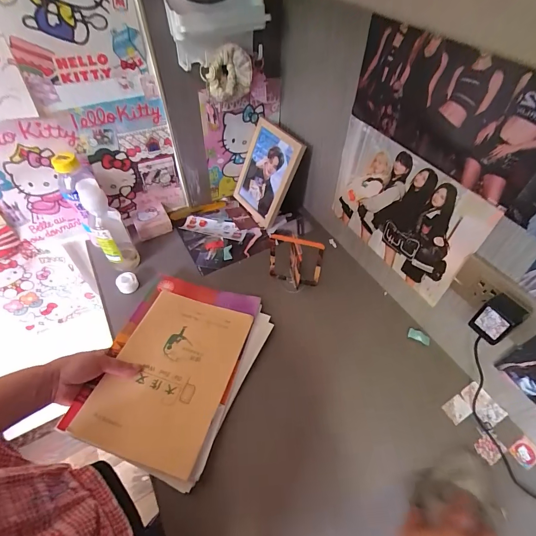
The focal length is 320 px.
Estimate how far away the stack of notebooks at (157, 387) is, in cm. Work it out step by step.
Edge pixels: (243, 294), (150, 475)
Real size ≈ 33.5 cm
Size in the image = √((243 − 150)² + (475 − 294)²) = 203 px
Distance from the camera = focal length × real size / size in the image = 320 × 33.5 / 203 = 52.8 cm
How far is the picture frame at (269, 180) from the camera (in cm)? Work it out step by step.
Edge pixels: (284, 130), (249, 213)
Real size ≈ 19.8 cm
Size in the image = √((284 − 249)² + (213 − 130)²) = 90 px
Distance from the camera = focal length × real size / size in the image = 320 × 19.8 / 90 = 70.4 cm
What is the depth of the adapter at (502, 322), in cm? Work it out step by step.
Edge pixels: (515, 301), (479, 337)
Real size ≈ 6.6 cm
Size in the image = √((515 − 479)² + (337 − 301)²) = 51 px
Distance from the camera = focal length × real size / size in the image = 320 × 6.6 / 51 = 41.4 cm
